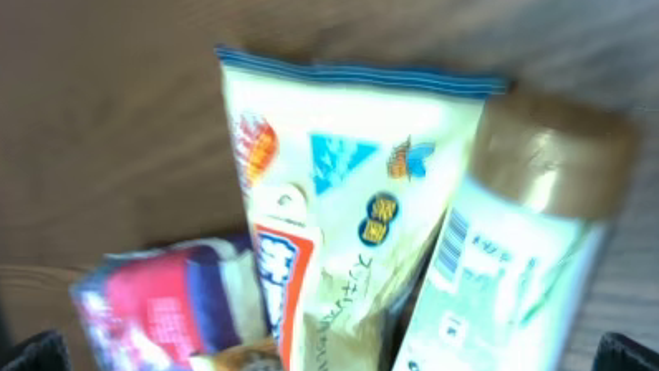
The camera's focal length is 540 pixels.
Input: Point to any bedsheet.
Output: Bedsheet not found.
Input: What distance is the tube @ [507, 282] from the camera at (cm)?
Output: 17.4
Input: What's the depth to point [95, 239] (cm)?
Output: 41.6
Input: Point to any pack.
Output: [161, 350]
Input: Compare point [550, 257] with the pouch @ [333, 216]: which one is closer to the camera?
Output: point [550, 257]
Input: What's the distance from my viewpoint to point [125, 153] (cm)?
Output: 36.5
